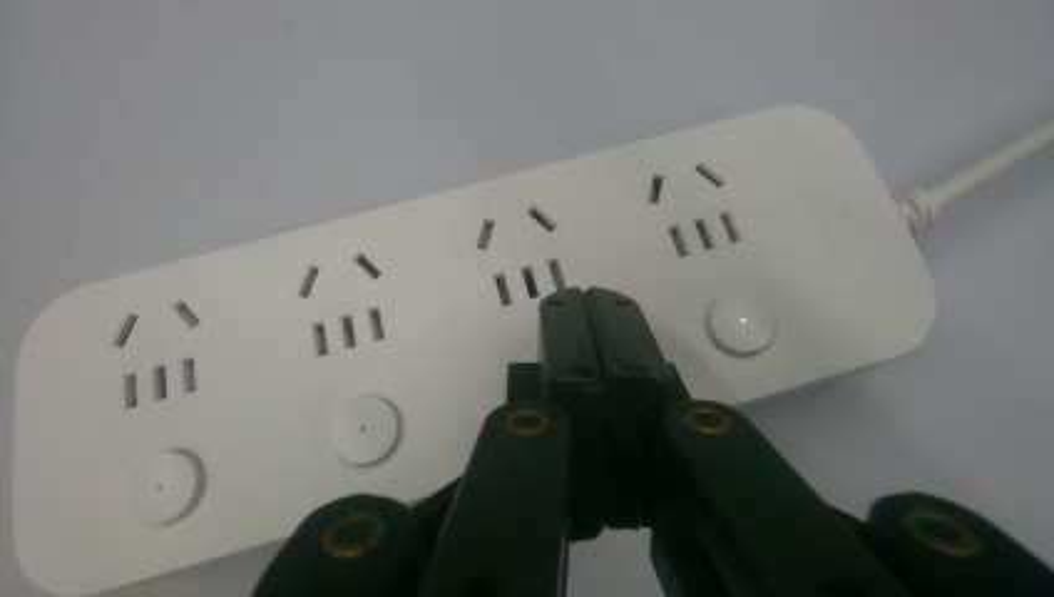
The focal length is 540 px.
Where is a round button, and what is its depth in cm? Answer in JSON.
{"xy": [366, 424], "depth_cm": 11.1}
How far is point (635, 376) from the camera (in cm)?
7.5
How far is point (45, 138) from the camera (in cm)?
17.2
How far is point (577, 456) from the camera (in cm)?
7.7
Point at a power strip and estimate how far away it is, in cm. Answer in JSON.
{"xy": [257, 379], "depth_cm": 11.6}
